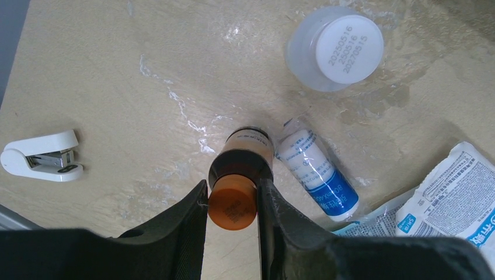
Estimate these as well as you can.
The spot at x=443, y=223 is 1 in above the table.
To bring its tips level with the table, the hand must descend 3 in.
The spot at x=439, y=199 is 1 in above the table.
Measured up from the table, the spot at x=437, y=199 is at 1 in.
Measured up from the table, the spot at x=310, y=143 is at 1 in.
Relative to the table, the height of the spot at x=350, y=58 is 4 in.
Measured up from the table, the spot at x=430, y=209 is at 1 in.
